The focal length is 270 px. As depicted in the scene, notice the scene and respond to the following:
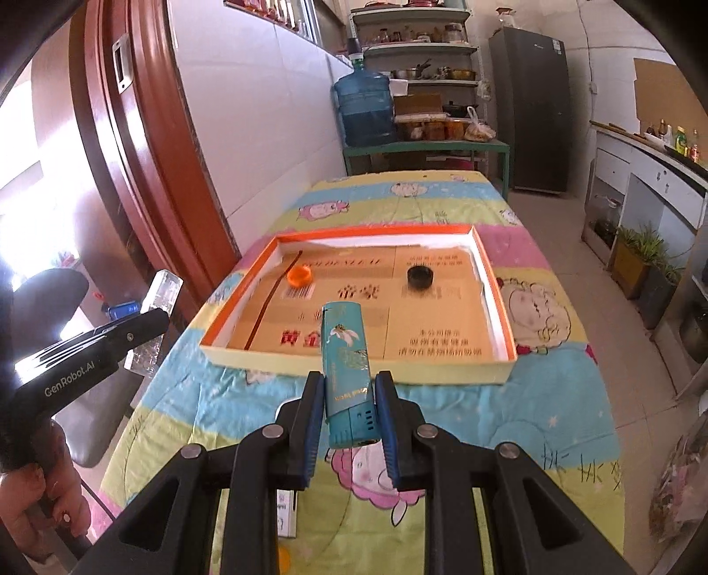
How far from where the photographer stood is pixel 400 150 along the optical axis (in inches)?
43.39

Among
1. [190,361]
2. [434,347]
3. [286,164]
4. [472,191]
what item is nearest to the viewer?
[434,347]

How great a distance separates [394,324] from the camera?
0.890 ft

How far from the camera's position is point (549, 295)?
0.858 ft

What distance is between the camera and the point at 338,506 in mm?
154

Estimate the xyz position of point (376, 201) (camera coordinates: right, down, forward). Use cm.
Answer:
(5.3, -22.9, 54.3)

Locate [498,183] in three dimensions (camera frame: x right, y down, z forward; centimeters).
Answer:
(127.6, -108.8, 192.3)

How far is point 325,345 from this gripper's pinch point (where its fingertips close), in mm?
24

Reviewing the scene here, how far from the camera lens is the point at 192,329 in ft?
1.08

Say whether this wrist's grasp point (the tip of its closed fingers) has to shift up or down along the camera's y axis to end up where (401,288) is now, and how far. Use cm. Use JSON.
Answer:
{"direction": "up", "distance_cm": 6.0}

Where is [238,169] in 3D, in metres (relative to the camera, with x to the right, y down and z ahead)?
(-0.215, -0.266, 0.437)

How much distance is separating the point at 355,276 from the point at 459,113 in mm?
2305

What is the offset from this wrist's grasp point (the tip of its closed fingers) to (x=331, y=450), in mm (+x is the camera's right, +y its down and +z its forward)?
(-16, 72, 59)

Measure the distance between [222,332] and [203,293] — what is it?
18.2 centimetres

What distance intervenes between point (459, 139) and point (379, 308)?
123.7cm

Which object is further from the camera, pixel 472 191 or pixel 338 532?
pixel 472 191

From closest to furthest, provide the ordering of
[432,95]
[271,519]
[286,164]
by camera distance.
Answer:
[271,519] < [286,164] < [432,95]

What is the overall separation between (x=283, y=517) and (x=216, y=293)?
0.33 meters

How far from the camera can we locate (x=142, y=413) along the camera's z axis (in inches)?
9.08

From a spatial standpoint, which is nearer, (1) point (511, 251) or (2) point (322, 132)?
(1) point (511, 251)

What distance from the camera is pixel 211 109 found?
1.080 feet

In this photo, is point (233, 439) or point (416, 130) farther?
point (416, 130)

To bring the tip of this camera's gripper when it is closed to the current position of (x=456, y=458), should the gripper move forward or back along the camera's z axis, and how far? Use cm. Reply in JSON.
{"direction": "back", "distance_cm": 6.5}

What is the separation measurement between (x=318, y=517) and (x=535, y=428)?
6.96 inches

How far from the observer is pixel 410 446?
0.07 m

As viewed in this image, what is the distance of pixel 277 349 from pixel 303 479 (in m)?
0.22

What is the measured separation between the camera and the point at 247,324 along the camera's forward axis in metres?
0.31
